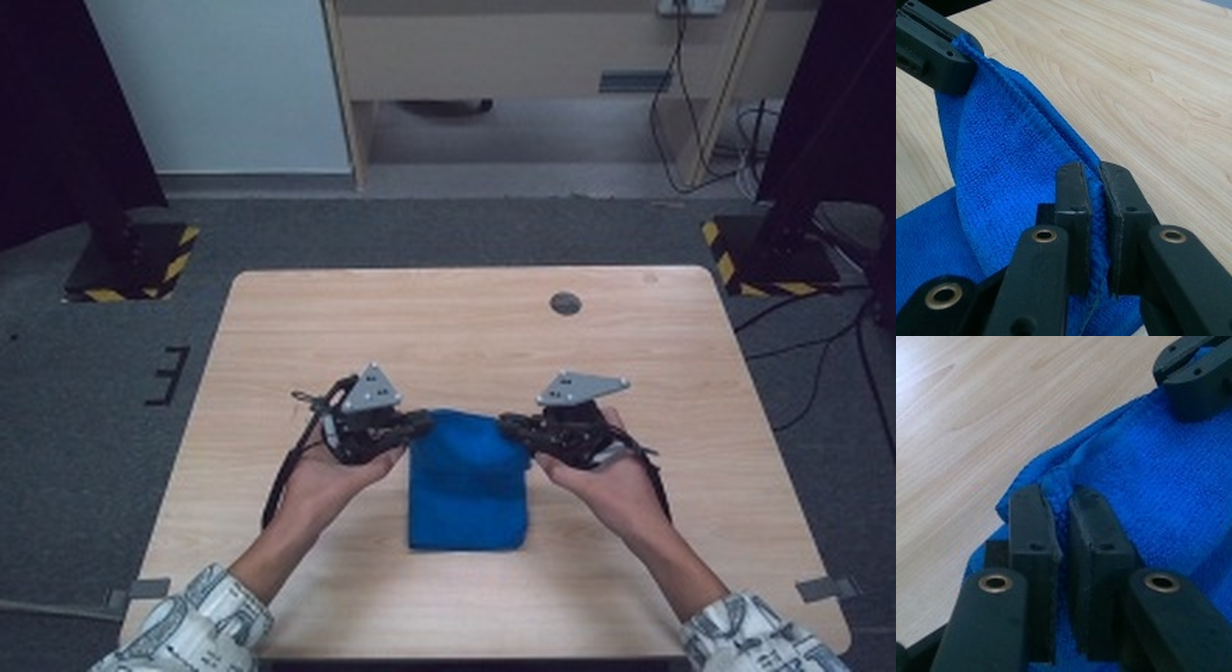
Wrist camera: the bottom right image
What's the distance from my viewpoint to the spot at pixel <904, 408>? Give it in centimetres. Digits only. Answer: 27.7
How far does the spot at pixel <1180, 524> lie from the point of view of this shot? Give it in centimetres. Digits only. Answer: 12.1
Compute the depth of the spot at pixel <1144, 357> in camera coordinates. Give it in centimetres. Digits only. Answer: 34.4
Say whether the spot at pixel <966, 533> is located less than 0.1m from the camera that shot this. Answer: nope
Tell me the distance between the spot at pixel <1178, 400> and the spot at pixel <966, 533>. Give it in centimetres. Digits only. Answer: 13.0
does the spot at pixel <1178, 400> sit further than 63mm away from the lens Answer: yep
